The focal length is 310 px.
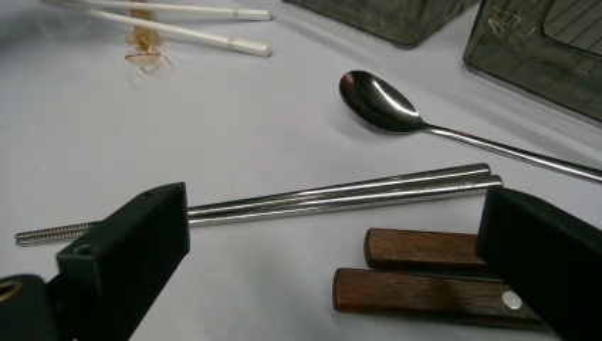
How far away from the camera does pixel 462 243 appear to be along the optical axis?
0.383ft

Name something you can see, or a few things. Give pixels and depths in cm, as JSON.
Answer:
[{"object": "steel spoon", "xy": [376, 103], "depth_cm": 16.7}]

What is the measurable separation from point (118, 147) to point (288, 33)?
0.154m

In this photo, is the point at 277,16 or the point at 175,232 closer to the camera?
the point at 175,232

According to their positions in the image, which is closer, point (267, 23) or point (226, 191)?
point (226, 191)

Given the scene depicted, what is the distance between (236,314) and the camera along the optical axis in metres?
0.122

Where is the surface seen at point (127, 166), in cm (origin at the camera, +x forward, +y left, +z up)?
(18.4, 10.4, 0.2)

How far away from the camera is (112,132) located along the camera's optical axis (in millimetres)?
206

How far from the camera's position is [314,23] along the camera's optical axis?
9.98 inches

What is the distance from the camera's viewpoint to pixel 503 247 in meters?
0.080

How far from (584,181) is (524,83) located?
6.4 centimetres

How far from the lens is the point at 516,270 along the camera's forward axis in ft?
0.251

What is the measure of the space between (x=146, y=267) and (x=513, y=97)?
0.198 metres

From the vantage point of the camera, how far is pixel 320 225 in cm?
14.1

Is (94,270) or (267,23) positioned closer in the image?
(94,270)

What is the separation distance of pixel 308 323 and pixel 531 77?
17.1cm

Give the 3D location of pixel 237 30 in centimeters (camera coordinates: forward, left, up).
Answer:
(26.5, 5.4, 12.1)

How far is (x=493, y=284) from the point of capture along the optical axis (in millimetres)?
105
